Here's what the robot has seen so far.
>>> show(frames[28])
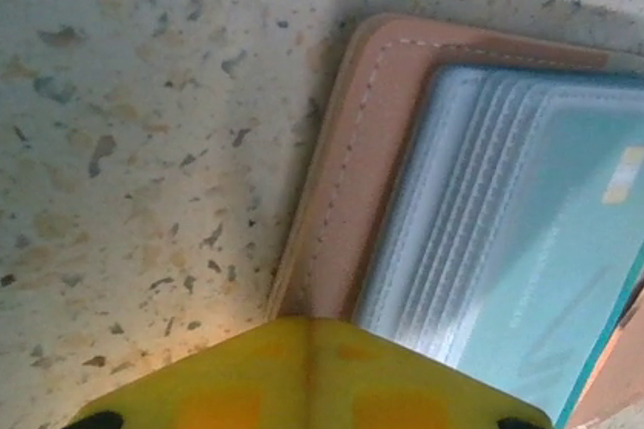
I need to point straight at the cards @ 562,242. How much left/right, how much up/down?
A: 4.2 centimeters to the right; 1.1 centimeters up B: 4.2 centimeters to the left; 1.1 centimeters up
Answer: A
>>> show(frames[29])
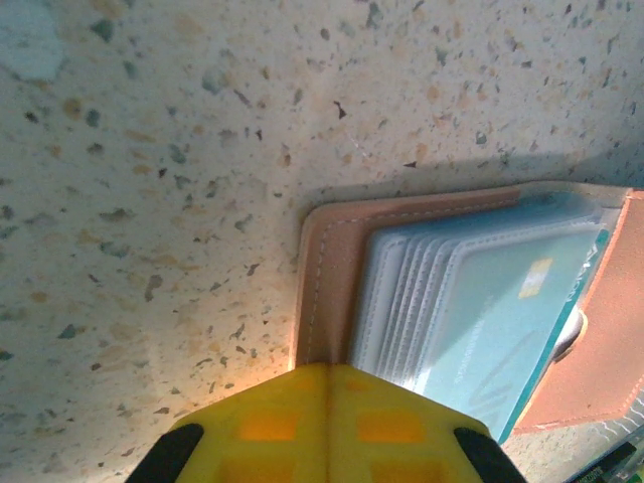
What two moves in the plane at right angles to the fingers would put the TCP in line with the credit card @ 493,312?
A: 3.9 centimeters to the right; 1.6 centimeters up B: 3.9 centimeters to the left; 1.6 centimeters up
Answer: A
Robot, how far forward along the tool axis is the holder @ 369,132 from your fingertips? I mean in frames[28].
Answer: 0.5 centimeters
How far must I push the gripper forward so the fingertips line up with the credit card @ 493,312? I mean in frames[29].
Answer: 0.8 centimeters
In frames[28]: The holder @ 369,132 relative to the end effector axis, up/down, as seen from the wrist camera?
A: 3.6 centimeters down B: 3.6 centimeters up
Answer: B
